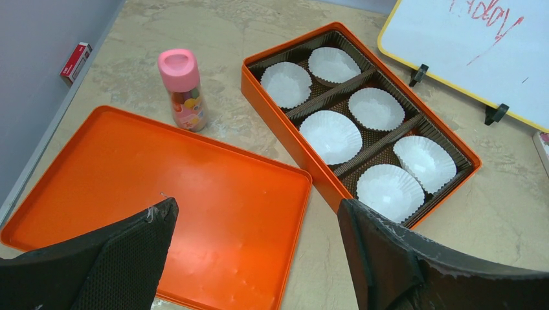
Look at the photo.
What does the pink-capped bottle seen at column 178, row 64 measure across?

~36 mm

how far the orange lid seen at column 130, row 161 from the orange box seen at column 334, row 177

~269 mm

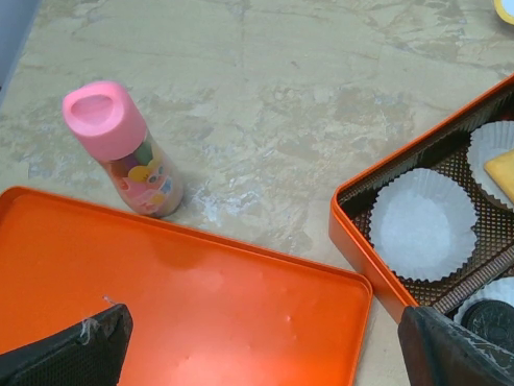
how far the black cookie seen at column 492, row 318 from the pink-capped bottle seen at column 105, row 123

~283 mm

